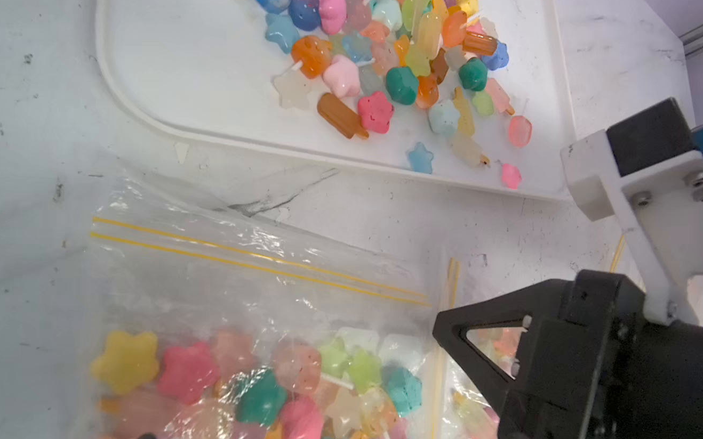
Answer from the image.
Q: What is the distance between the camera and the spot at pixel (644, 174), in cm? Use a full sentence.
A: The distance between the lens and the spot at pixel (644, 174) is 15.3 cm.
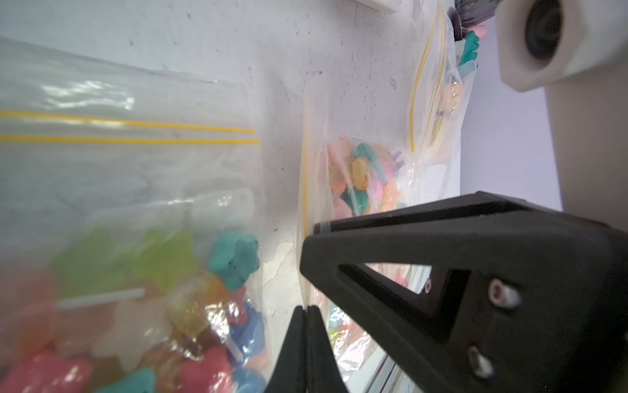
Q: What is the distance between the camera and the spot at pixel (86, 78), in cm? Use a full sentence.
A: The distance between the lens and the spot at pixel (86, 78) is 6.7 cm.
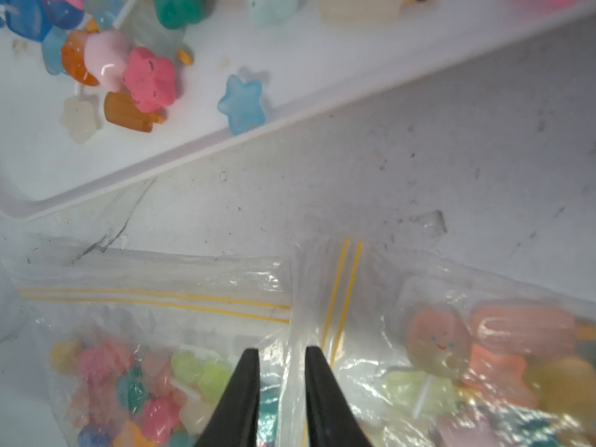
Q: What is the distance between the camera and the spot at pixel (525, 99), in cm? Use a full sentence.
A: The distance between the lens and the spot at pixel (525, 99) is 8.6 cm.
